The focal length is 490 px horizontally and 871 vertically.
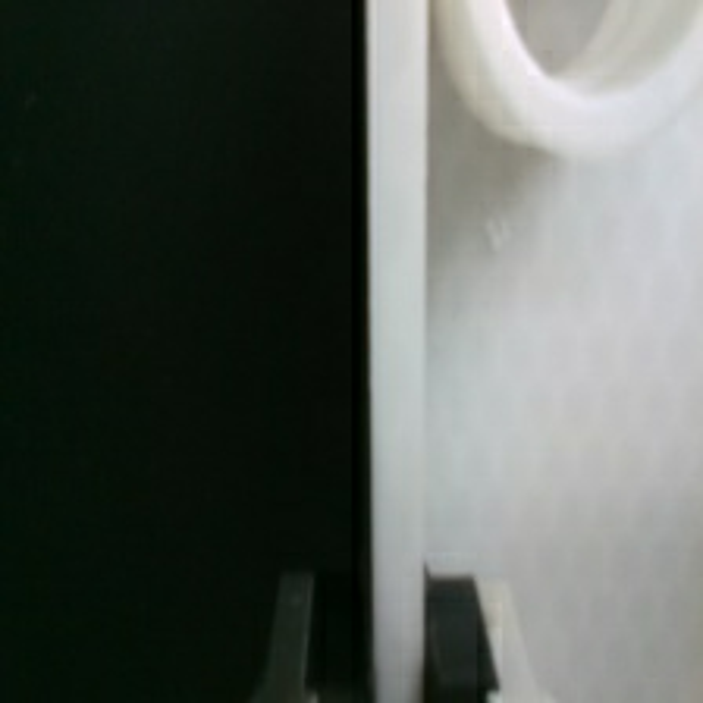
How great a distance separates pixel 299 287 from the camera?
0.091m

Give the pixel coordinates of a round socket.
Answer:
(597, 111)

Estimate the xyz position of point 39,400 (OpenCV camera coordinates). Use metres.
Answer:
(-0.062, 0.006, 0.097)

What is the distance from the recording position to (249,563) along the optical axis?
0.100 meters

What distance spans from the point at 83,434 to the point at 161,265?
0.085 ft

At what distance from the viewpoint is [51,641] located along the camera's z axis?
0.345ft

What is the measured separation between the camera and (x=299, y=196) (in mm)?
89

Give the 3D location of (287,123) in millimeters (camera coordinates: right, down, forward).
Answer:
(-12, -22, 87)

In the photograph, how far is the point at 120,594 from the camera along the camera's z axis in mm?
103

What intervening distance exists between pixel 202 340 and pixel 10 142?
39mm

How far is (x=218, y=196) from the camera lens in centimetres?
9.0

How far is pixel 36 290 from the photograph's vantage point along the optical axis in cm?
9.4

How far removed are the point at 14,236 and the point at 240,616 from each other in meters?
0.059

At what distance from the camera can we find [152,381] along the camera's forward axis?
96 mm
